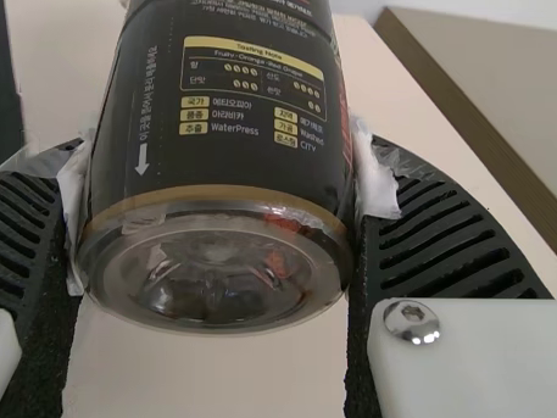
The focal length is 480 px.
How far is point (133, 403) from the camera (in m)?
0.16
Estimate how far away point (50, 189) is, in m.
0.10
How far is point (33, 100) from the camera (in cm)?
23.5
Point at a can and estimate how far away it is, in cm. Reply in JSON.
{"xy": [219, 182], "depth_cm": 8.4}
